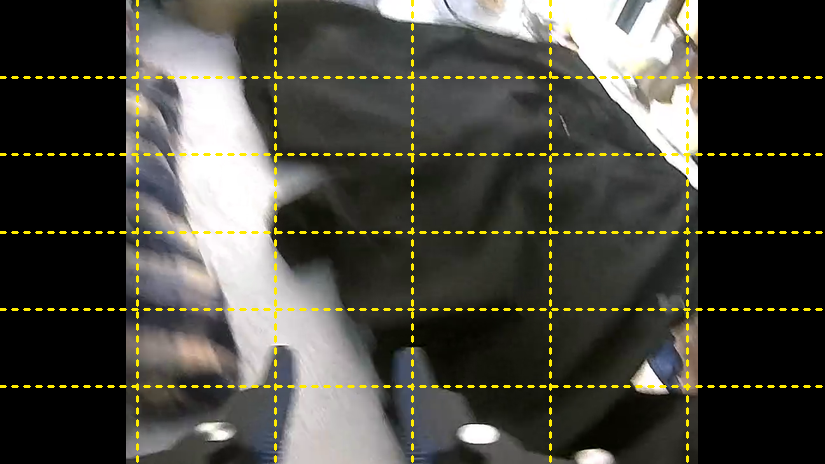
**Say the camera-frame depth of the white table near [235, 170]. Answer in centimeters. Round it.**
Roughly 24 cm.

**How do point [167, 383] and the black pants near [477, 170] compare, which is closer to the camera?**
The nearer one is point [167, 383].

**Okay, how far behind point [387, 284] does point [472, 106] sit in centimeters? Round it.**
16 cm.

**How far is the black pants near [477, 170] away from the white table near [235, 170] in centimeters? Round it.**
Around 17 cm, point to point.

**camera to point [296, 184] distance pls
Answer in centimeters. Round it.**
I'd say 25 cm.

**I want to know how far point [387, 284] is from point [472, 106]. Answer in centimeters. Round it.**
I'd say 23 cm.

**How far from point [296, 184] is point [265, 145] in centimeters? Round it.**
They're about 5 cm apart.

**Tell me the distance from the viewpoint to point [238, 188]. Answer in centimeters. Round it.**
Maybe 23 cm.

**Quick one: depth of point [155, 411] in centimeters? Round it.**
13 cm.

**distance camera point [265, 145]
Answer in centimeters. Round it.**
27 cm from the camera.

